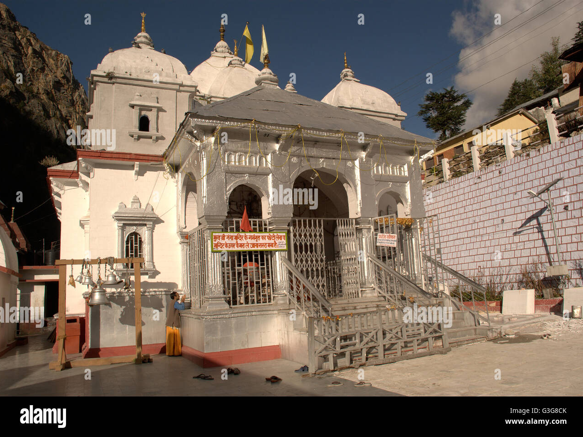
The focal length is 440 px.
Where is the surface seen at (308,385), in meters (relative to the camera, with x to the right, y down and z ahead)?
(0.27, 2.68, 7.00)

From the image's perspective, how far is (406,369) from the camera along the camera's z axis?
7710mm

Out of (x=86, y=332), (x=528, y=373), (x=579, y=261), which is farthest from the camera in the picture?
(x=579, y=261)

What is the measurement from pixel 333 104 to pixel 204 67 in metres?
6.07

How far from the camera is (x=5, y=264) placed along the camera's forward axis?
13349mm

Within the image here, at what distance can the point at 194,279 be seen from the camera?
11143 millimetres

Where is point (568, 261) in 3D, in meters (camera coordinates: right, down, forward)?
(8.98, 1.40, 14.16)

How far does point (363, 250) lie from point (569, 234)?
7636mm

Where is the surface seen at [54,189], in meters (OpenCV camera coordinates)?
(-7.94, -0.98, 14.69)

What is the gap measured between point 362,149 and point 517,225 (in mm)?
8271

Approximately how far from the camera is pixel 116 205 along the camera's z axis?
1243 centimetres

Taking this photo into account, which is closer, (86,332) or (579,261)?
(86,332)

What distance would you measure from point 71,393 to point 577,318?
1193cm

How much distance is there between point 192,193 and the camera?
506 inches

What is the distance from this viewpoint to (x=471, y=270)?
1845cm

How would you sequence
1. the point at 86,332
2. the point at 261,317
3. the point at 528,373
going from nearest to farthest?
the point at 528,373
the point at 261,317
the point at 86,332

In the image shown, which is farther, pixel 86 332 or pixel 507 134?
pixel 507 134

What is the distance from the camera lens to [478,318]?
1058 centimetres

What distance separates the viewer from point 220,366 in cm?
915

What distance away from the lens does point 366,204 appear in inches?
459

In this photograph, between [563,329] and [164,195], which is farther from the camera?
[164,195]

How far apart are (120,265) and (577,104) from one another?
66.4 feet
